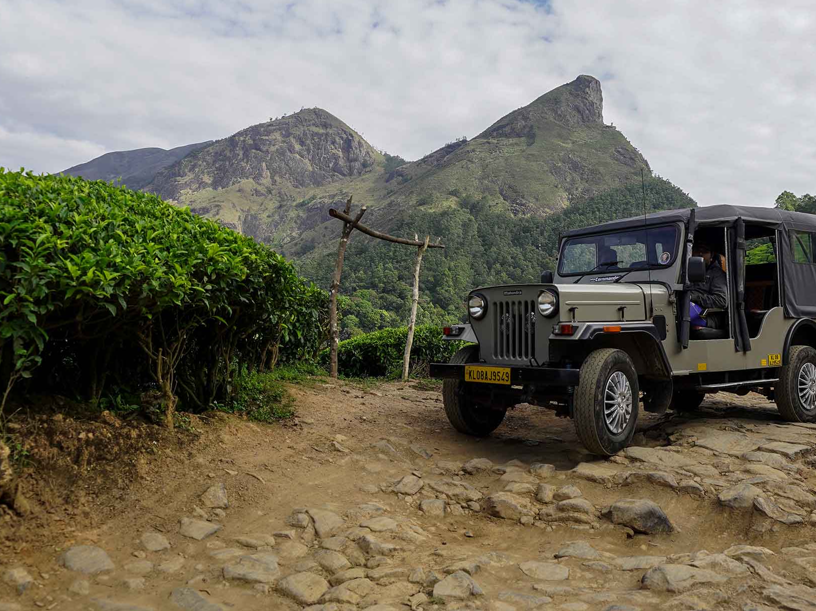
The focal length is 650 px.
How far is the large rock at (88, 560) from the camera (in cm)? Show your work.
Opposite edges: (62, 561), (112, 561)
Actual span: about 26.8 cm
Apparent span = 112 - 62 = 50 px
Distance = focal length * actual span / apparent span = 650 * 26.8 / 50 = 348.4 cm
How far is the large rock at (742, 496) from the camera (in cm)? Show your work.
Opposite edges: (718, 494), (762, 494)
Actual span: about 31.2 cm
Apparent span = 762 - 718 = 44 px
Distance = focal length * actual span / apparent span = 650 * 31.2 / 44 = 460.9 cm
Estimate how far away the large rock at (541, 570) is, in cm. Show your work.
Opposite edges: (520, 569), (568, 573)
Actual span: about 27.5 cm
Apparent span = sqrt((568 - 520)^2 + (573 - 569)^2) = 48 px
Distance = focal length * actual span / apparent span = 650 * 27.5 / 48 = 372.4 cm
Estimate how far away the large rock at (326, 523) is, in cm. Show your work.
Opposite edges: (311, 522), (344, 522)
Actual span: about 21.4 cm
Apparent span = 344 - 311 = 33 px
Distance = focal length * actual span / apparent span = 650 * 21.4 / 33 = 421.5 cm
